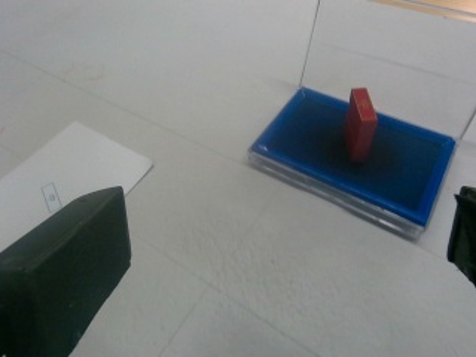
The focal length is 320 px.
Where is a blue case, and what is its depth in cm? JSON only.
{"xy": [403, 179], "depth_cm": 22.7}
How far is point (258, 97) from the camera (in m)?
0.311
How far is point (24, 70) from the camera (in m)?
0.364
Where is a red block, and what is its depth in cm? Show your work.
Location: (362, 124)
Endpoints: (361, 88), (361, 161)
Size in the image = 161 - 88 = 73 px
True size ≈ 5.1 cm
Distance from the camera = focal length × true size / size in the image = 320 × 5.1 / 73 = 22.4 cm
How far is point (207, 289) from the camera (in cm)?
20.6
